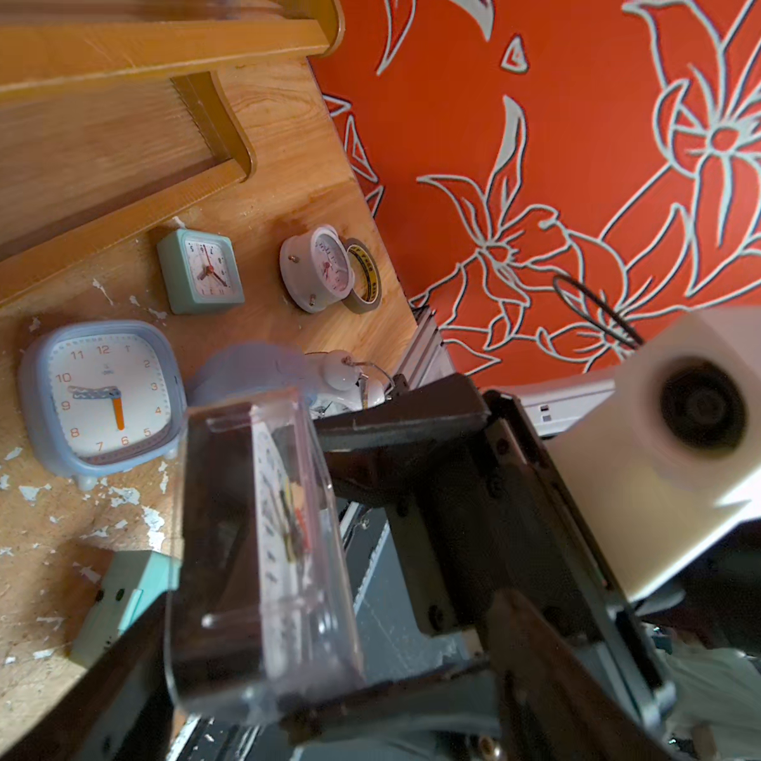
Side offset from my fingertips to the teal clock?
left 4.7in

depth from camera for the teal clock
~14.2in

